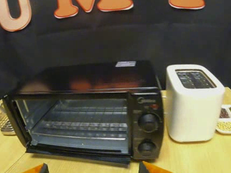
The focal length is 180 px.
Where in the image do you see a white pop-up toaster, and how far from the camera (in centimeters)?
(193, 109), 34.2 centimeters

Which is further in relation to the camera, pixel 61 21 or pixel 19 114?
pixel 61 21

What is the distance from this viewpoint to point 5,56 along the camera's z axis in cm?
82.0

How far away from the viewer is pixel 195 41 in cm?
64.7

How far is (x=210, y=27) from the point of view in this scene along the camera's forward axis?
0.61 meters

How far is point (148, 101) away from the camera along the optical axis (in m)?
0.28

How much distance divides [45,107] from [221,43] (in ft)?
2.36

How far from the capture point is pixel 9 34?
765 mm

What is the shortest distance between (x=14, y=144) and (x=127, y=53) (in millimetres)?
567

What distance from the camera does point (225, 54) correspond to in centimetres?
63.9

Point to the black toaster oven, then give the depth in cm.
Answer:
(87, 114), 47.6 cm

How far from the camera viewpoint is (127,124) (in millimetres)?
306

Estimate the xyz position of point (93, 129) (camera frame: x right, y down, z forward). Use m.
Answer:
(-0.052, 0.121, 0.415)

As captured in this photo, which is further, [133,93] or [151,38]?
[151,38]

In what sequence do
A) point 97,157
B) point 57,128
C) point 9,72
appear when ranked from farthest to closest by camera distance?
point 9,72
point 57,128
point 97,157

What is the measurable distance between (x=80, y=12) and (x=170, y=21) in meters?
0.37

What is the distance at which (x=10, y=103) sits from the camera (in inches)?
12.82

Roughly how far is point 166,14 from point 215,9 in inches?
8.66

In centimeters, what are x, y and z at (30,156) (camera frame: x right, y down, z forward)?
(-20.9, 20.1, 37.2)
